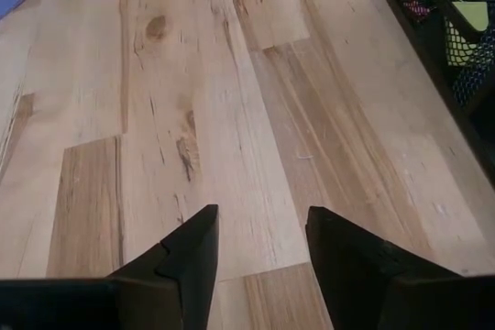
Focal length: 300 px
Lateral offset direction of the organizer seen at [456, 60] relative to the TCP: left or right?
Looks like right.
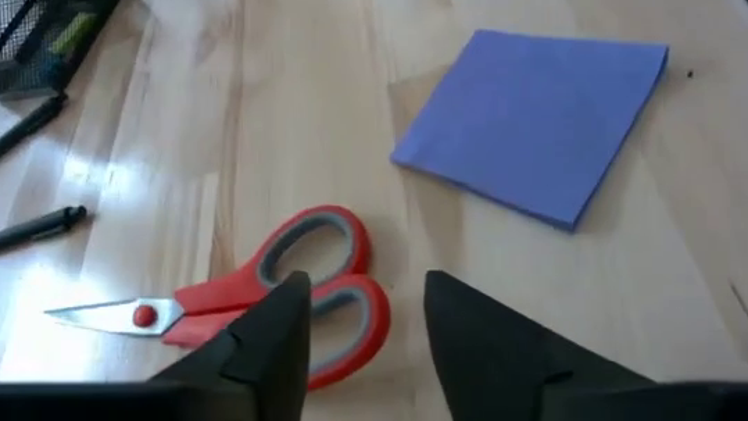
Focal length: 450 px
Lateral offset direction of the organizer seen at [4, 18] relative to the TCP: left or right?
Looks like left.
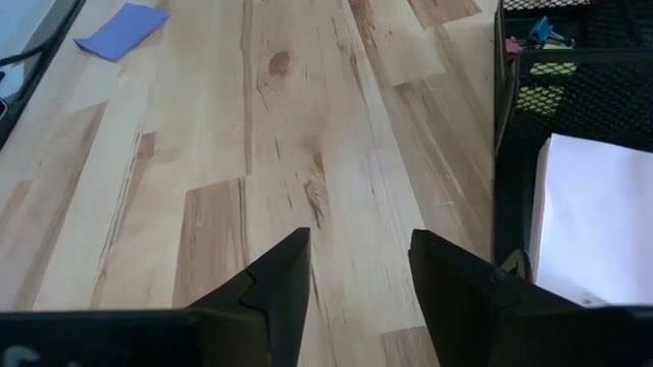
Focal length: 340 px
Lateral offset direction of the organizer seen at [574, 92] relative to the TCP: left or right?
Looks like right.
